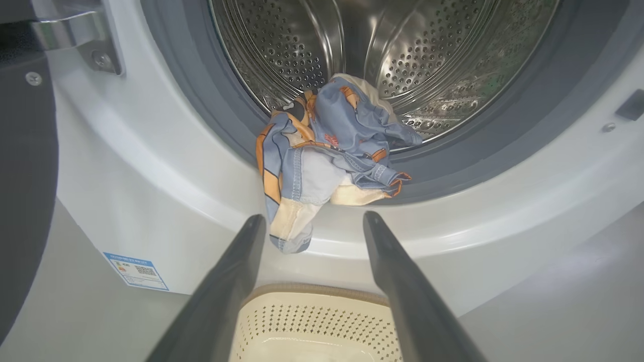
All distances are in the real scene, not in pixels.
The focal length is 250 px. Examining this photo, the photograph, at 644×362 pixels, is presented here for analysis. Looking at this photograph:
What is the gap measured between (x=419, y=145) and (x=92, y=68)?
0.321 m

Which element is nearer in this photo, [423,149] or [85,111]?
[85,111]

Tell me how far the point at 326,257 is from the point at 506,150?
0.730ft

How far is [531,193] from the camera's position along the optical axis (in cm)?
22.8

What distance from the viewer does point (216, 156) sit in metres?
0.238

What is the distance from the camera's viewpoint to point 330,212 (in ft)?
0.940

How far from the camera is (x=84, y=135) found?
0.689 feet

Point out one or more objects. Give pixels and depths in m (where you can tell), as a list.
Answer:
- perforated steel drum [427,61]
- blue label [136,268]
- grey gasket [202,101]: 0.194 m
- metal hinge [75,35]: 0.144 m
- washing machine door [24,176]

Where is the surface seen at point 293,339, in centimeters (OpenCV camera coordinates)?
(-5.0, 25.8, 43.1)

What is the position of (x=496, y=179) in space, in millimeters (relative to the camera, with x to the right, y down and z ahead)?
(159, -12, 223)

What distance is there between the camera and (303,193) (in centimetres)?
20.7

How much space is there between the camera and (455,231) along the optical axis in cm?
27.9

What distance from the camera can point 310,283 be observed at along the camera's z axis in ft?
1.225

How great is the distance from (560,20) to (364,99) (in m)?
0.189

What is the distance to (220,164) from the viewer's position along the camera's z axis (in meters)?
0.245

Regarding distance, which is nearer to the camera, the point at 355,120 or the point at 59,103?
the point at 59,103

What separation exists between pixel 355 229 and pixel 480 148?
158 mm

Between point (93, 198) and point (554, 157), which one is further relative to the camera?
point (93, 198)
